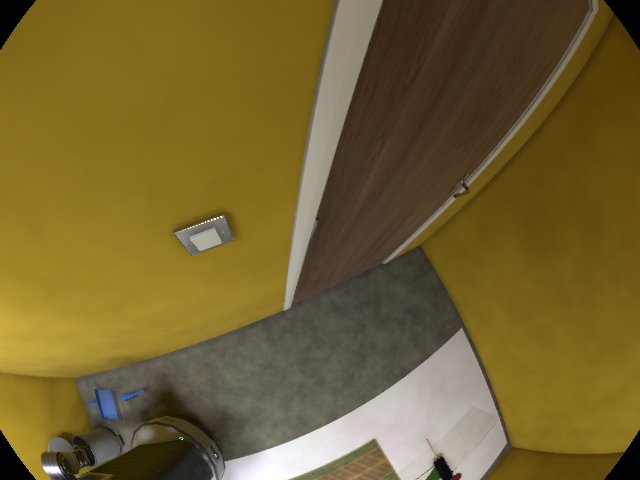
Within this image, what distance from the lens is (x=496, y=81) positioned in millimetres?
295

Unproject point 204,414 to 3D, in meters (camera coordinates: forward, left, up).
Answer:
(1.002, 0.748, -1.130)

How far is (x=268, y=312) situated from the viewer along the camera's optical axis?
4.144 feet

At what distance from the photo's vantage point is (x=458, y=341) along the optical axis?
151.4 centimetres

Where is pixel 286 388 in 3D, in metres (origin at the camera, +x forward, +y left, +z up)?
(1.201, 0.213, -0.946)

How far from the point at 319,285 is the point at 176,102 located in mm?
1207

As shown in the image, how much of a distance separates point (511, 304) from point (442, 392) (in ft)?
2.819

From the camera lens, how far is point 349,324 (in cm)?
146.8

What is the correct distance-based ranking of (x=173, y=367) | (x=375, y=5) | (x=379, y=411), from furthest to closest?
(x=379, y=411), (x=173, y=367), (x=375, y=5)

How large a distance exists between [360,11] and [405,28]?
3.26 inches

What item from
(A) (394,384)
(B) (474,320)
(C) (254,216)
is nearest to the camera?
(C) (254,216)

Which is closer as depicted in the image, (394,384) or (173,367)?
(173,367)

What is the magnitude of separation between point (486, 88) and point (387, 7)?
34.8 cm

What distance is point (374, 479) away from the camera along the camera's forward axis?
912 millimetres

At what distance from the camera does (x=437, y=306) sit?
163.4 cm

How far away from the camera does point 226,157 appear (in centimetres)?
23.4

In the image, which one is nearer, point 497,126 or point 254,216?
point 254,216

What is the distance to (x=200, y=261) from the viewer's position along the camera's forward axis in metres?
0.404

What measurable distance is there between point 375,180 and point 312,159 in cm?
22.2

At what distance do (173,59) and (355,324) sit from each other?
1.591 m

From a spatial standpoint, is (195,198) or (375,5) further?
(195,198)

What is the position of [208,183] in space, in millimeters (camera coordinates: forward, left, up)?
(253, 141, 71)

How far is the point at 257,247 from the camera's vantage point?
0.473 meters
